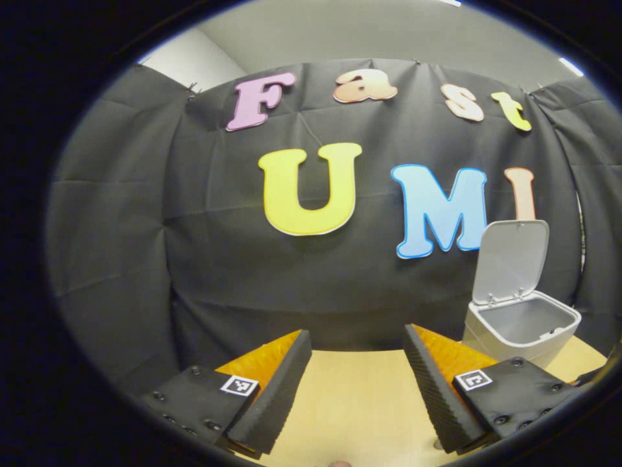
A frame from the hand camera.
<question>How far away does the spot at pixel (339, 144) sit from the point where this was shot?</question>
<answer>Approximately 0.501m.</answer>
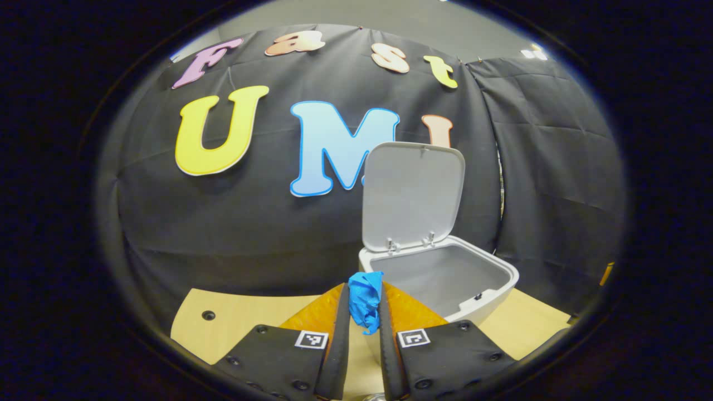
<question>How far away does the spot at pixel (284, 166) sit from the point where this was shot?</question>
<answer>Approximately 0.491m.</answer>
